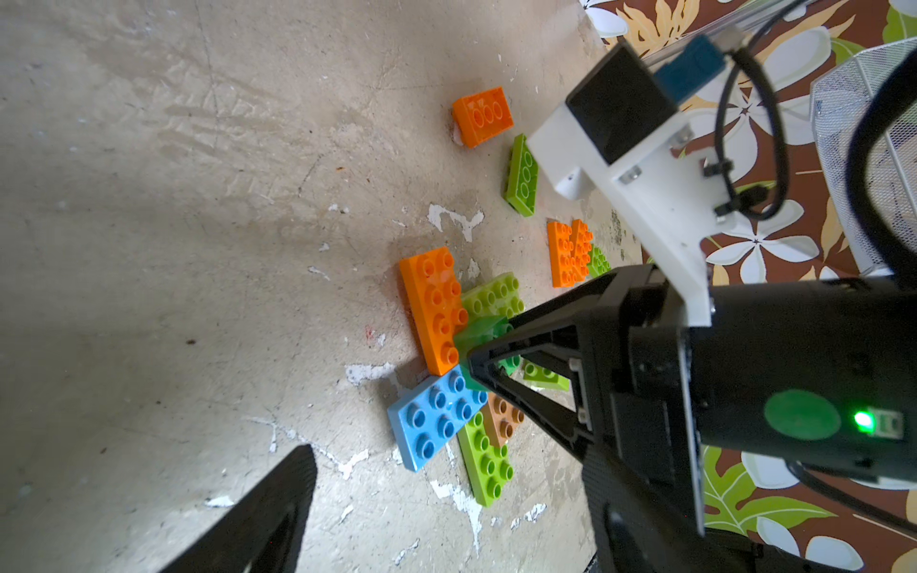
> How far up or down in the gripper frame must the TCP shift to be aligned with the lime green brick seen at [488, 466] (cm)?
Down 11.2 cm
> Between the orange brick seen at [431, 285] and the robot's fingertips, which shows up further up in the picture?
The orange brick seen at [431, 285]
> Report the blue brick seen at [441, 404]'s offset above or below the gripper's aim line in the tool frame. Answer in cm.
Down 5.0 cm
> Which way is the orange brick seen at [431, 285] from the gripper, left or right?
Left
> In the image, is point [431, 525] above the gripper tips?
No
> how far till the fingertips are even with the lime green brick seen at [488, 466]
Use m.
0.077 m
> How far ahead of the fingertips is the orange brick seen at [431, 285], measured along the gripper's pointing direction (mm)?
102 mm
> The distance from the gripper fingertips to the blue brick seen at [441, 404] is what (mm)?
84 mm
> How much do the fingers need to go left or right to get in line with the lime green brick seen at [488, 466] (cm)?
Right 2.3 cm
